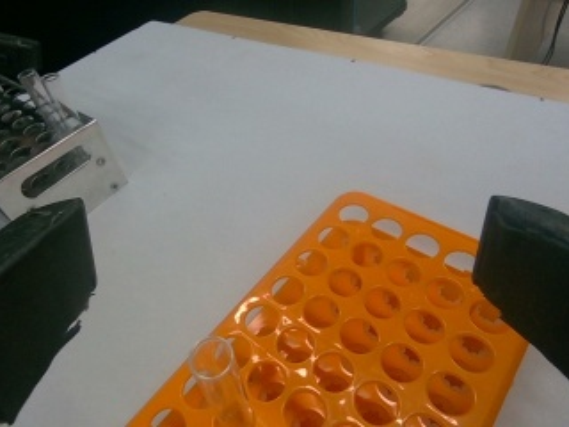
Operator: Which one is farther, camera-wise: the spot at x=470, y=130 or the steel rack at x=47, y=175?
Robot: spot at x=470, y=130
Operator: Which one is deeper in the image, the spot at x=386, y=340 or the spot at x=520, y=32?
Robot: spot at x=520, y=32
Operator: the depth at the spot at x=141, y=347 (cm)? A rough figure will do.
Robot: 25
